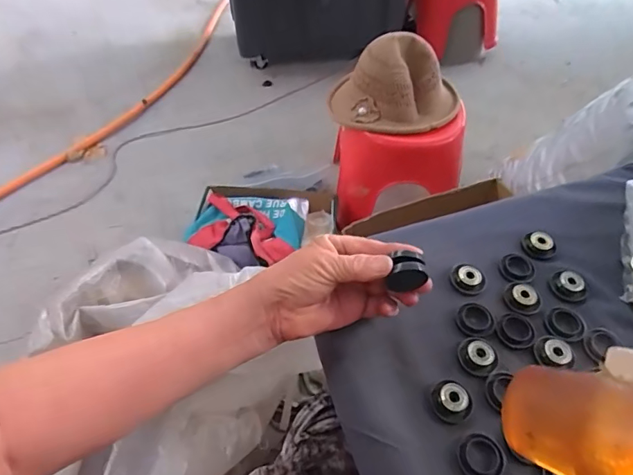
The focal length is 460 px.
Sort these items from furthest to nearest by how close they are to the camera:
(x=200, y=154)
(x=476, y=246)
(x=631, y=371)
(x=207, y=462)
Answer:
(x=200, y=154)
(x=207, y=462)
(x=476, y=246)
(x=631, y=371)

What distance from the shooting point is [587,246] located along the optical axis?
470 mm

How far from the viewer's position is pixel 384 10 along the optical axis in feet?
5.275

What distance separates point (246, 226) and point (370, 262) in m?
0.641

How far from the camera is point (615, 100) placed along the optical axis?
707 mm

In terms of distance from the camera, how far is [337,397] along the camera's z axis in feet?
1.196

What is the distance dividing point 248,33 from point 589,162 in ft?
4.049

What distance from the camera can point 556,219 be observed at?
0.490m

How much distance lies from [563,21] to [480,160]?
1.092 m

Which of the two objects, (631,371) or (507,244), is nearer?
(631,371)

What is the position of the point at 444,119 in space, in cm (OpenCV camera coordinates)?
(26.6, -24.6, 95.9)

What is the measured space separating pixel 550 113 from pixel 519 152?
20.89 inches

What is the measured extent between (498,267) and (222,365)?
27.6 centimetres

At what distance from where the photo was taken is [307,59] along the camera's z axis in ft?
5.479

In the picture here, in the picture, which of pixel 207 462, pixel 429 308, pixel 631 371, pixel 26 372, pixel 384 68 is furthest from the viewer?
pixel 384 68

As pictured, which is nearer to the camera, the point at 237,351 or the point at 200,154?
the point at 237,351

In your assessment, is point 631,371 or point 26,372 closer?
point 631,371

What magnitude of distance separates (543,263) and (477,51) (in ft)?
4.702

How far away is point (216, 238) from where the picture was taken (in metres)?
0.933

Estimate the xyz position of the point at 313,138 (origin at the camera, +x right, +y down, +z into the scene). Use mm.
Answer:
(-9, -284, 1313)

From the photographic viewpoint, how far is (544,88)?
5.079ft

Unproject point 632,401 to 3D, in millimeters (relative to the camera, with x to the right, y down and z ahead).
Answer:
(143, 75, 209)

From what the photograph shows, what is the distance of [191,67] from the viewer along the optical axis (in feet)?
5.210
